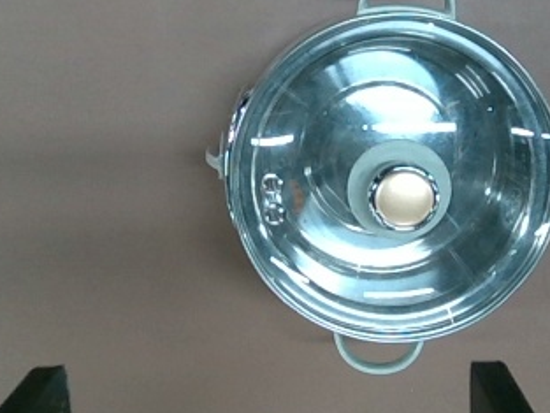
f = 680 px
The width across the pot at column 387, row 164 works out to 24.6 centimetres.
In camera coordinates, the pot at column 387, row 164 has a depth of 45.0 centimetres.
